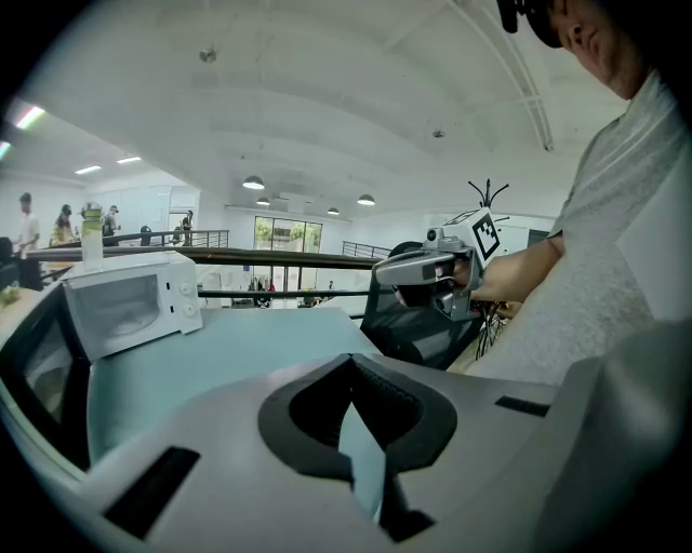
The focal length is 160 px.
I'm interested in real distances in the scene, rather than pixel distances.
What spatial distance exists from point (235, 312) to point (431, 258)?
0.778 m

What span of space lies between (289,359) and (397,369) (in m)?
0.439

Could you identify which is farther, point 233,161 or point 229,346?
point 233,161

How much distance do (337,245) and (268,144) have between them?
3.934 m

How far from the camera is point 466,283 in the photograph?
0.636ft

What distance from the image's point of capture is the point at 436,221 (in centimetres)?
369.5

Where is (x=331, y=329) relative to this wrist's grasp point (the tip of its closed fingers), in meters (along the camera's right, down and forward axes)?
(-0.070, 0.169, 0.521)

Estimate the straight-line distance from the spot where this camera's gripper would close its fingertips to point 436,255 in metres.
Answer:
0.164

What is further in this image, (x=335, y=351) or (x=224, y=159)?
(x=224, y=159)

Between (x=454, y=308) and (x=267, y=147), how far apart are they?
14.901 ft

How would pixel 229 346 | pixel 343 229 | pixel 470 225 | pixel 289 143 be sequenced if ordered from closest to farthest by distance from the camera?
pixel 470 225, pixel 229 346, pixel 289 143, pixel 343 229

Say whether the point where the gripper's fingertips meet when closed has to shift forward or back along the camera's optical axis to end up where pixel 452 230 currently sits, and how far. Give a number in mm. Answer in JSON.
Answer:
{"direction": "forward", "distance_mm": 104}

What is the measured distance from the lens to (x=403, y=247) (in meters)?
0.597

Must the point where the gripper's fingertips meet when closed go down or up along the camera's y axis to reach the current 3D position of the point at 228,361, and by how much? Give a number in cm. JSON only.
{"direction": "down", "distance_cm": 18.7}

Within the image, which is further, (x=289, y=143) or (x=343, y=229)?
(x=343, y=229)

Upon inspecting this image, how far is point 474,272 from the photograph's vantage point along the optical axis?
17.9 centimetres

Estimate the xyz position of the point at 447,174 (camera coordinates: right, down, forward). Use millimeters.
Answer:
(2359, -2368, 3142)

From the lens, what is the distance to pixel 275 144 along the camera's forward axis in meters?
2.926

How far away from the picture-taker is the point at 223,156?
2.898m

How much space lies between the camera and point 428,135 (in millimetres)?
2394

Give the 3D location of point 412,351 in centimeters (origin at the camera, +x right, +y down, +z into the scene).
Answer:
(21.8, 25.8, 49.4)

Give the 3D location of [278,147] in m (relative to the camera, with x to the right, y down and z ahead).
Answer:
(-1.583, -2.945, 3.047)

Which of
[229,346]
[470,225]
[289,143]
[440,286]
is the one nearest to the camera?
[470,225]

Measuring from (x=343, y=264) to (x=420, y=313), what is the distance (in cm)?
52.0

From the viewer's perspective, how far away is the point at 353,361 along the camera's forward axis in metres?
0.100

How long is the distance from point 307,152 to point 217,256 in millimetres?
3953

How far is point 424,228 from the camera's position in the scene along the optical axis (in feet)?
12.966
